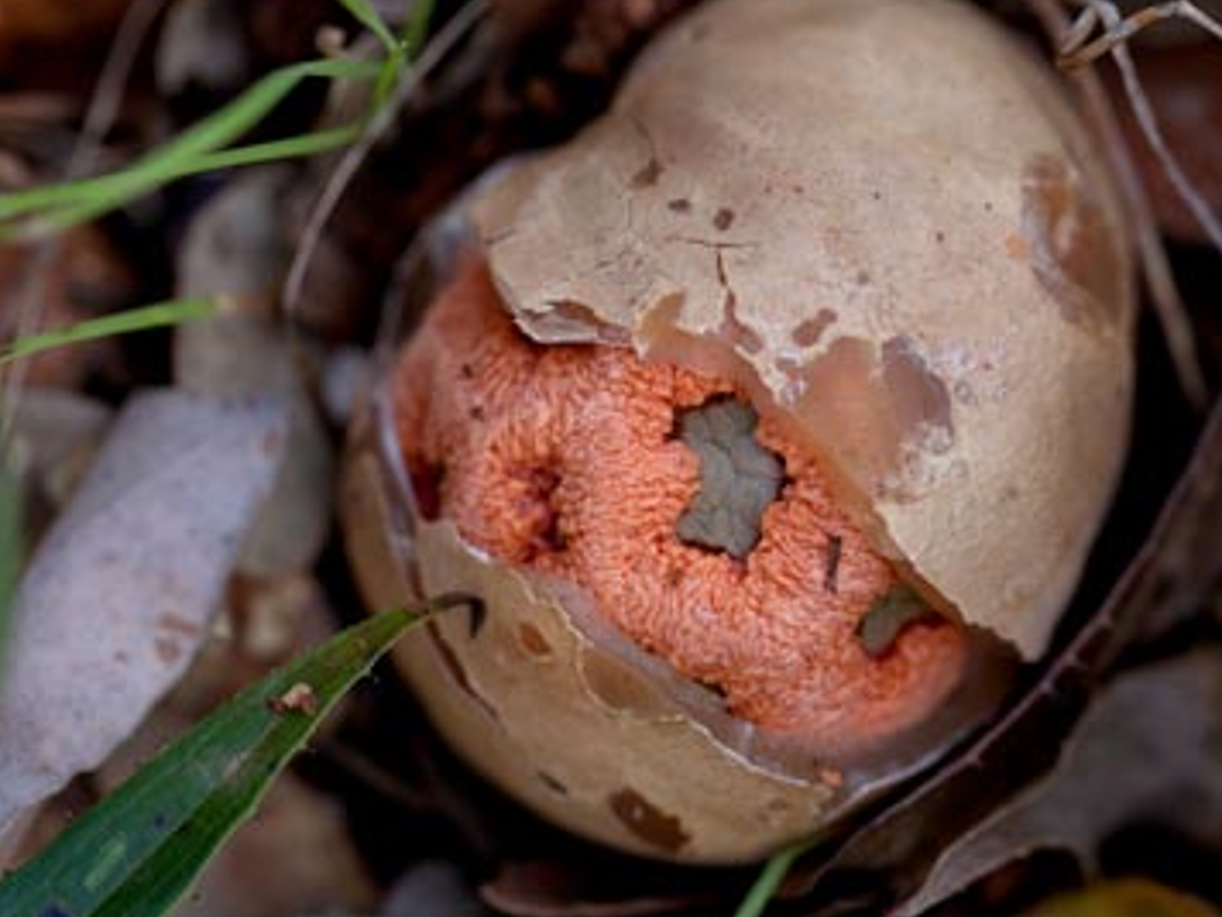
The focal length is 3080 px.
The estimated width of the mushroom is 4 cm.
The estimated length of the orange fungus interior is 4 cm.
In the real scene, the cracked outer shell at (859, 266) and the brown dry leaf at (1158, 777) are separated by 5 cm, point to point.
